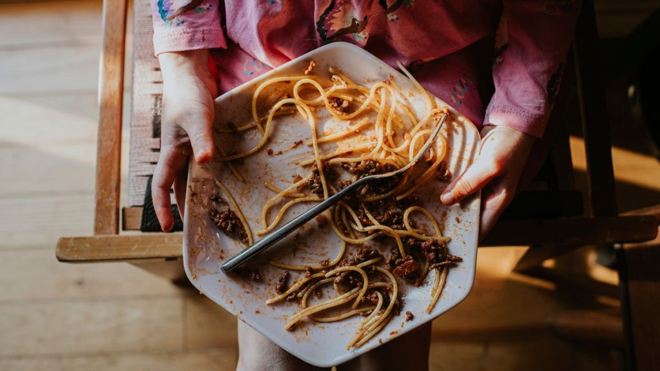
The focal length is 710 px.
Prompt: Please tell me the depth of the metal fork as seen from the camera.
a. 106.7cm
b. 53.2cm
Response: b

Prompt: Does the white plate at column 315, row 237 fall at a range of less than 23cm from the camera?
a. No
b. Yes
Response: a

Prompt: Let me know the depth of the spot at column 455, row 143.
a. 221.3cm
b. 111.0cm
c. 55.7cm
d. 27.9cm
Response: c

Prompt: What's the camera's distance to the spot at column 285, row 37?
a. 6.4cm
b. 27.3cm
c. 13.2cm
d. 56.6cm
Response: d

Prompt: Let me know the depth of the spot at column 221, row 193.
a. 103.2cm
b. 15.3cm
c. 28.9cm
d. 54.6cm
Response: d

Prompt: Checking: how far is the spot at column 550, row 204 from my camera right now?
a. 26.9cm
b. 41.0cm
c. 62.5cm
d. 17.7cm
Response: c

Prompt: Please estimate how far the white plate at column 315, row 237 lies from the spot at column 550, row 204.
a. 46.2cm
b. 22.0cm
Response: b

